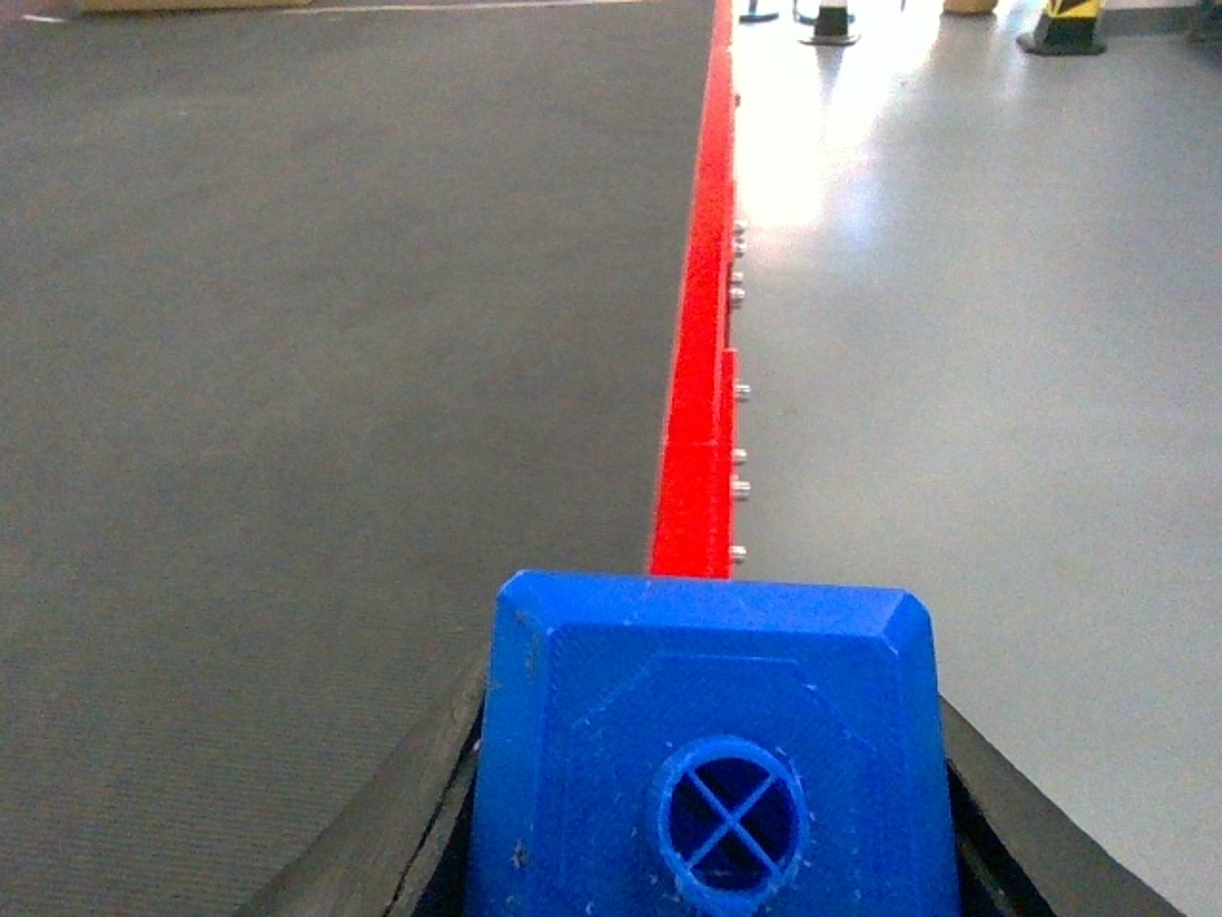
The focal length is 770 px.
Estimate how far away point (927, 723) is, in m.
0.071
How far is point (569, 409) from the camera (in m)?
0.460
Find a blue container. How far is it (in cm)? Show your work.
Position in the image: (707, 746)
Edge pixels: (482, 745), (942, 745)
Size in the image = 942 − 482 = 460 px
Physical size ≈ 4.3 cm
Distance = focal length × physical size / size in the image = 770 × 4.3 / 460 = 7.2 cm
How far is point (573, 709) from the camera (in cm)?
6.8
